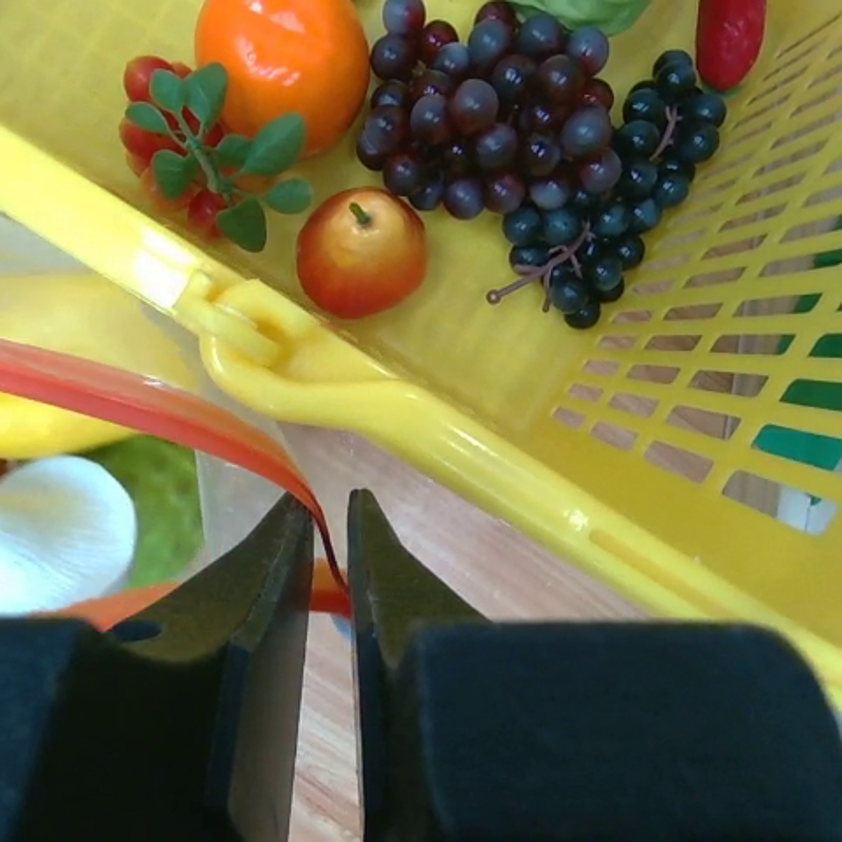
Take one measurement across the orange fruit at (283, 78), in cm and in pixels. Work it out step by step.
True size ≈ 6.5 cm
Edges: (228, 78), (369, 78)
Size in pixels = 369 − 228 = 141 px
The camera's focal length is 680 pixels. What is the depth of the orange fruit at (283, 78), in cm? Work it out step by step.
Distance = focal length × true size / size in pixels = 680 × 6.5 / 141 = 31.3 cm
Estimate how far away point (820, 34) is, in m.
0.308
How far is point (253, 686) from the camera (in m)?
0.070
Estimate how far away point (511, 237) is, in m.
0.331
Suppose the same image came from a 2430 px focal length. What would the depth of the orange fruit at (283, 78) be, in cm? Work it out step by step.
Distance = focal length × true size / size in pixels = 2430 × 6.5 / 141 = 112.0 cm
